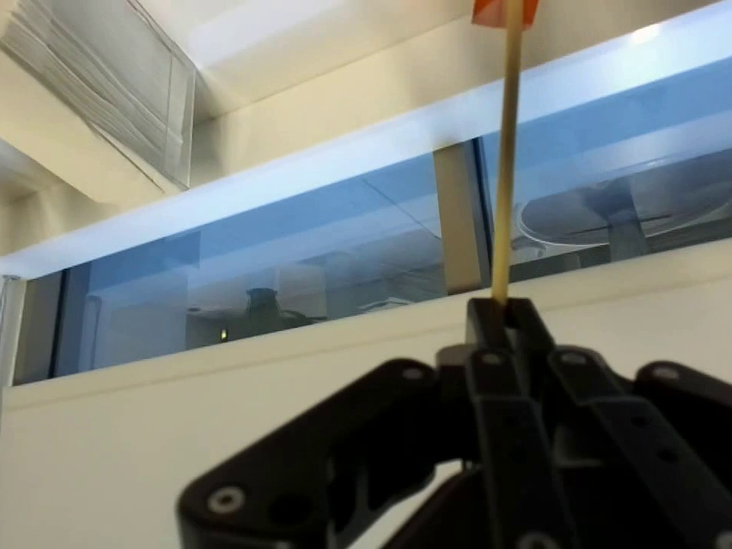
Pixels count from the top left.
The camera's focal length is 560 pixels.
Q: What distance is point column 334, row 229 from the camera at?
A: 99.5cm
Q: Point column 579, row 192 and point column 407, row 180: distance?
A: 41.0cm
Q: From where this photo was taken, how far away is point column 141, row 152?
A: 59.8cm
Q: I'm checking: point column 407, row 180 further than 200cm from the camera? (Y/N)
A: N
